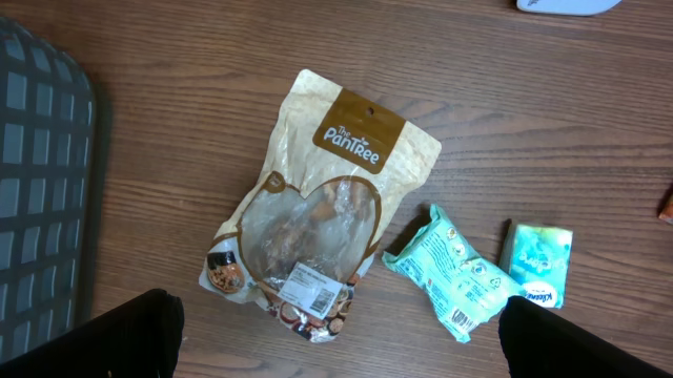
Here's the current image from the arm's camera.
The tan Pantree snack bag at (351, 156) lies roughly 0.220 metres from the fingertips.
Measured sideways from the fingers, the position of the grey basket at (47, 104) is 0.214 metres left.
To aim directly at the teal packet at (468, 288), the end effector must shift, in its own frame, down.
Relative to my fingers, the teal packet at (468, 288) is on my right.
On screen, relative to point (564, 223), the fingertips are lower.
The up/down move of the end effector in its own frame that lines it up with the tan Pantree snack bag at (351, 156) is 0.036 metres down.
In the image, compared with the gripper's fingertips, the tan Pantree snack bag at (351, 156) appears higher.
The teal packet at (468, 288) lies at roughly 0.310 metres from the camera.
